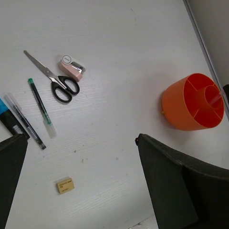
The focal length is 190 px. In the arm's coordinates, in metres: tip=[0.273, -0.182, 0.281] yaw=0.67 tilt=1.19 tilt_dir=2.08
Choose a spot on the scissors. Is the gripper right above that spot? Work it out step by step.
Scissors: pixel (57, 84)
Going straight down, the gripper lands at: (41, 157)
Error right in the picture ≈ 0.026 m
Error up in the picture ≈ 0.166 m
Picture right, in the arm's axes = (cos(yaw), sin(yaw)) = (cos(0.67), sin(0.67)) = (0.784, 0.621)
Picture up, in the arm's axes = (-sin(yaw), cos(yaw)) = (-0.621, 0.784)
Move = error right × picture right + error up × picture up = 0.026 × (0.784, 0.621) + 0.166 × (-0.621, 0.784) = (-0.083, 0.146) m
Target = tip + move = (0.273, -0.182) + (-0.083, 0.146) = (0.190, -0.036) m
Distance to move = √((-0.083)² + 0.146²) = 0.168 m
Lined up (within 0.02 m)? 0.168 ≥ 0.02, so no
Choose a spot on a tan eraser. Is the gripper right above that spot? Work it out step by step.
Tan eraser: pixel (65, 185)
Going straight down, the gripper lands at: (41, 157)
Error right in the picture ≈ 0.051 m
Error up in the picture ≈ -0.058 m
Picture right, in the arm's axes = (cos(yaw), sin(yaw)) = (cos(0.67), sin(0.67)) = (0.784, 0.621)
Picture up, in the arm's axes = (-sin(yaw), cos(yaw)) = (-0.621, 0.784)
Move = error right × picture right + error up × picture up = 0.051 × (0.784, 0.621) + (-0.058) × (-0.621, 0.784) = (0.076, -0.014) m
Target = tip + move = (0.273, -0.182) + (0.076, -0.014) = (0.349, -0.196) m
Distance to move = √(0.076² + (-0.014)²) = 0.077 m
Lined up (within 0.02 m)? 0.077 ≥ 0.02, so no
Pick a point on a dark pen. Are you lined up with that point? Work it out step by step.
Dark pen: pixel (26, 125)
Going straight down, the gripper lands at: (41, 157)
Error right in the picture ≈ -0.035 m
Error up in the picture ≈ 0.065 m
Picture right, in the arm's axes = (cos(yaw), sin(yaw)) = (cos(0.67), sin(0.67)) = (0.784, 0.621)
Picture up, in the arm's axes = (-sin(yaw), cos(yaw)) = (-0.621, 0.784)
Move = error right × picture right + error up × picture up = -0.035 × (0.784, 0.621) + 0.065 × (-0.621, 0.784) = (-0.068, 0.029) m
Target = tip + move = (0.273, -0.182) + (-0.068, 0.029) = (0.205, -0.153) m
Distance to move = √((-0.068)² + 0.029²) = 0.074 m
Lined up (within 0.02 m)? 0.074 ≥ 0.02, so no
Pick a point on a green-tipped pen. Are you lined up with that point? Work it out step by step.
Green-tipped pen: pixel (39, 102)
Going straight down, the gripper lands at: (41, 157)
Error right in the picture ≈ -0.010 m
Error up in the picture ≈ 0.118 m
Picture right, in the arm's axes = (cos(yaw), sin(yaw)) = (cos(0.67), sin(0.67)) = (0.784, 0.621)
Picture up, in the arm's axes = (-sin(yaw), cos(yaw)) = (-0.621, 0.784)
Move = error right × picture right + error up × picture up = -0.010 × (0.784, 0.621) + 0.118 × (-0.621, 0.784) = (-0.081, 0.086) m
Target = tip + move = (0.273, -0.182) + (-0.081, 0.086) = (0.192, -0.096) m
Distance to move = √((-0.081)² + 0.086²) = 0.118 m
Lined up (within 0.02 m)? 0.118 ≥ 0.02, so no
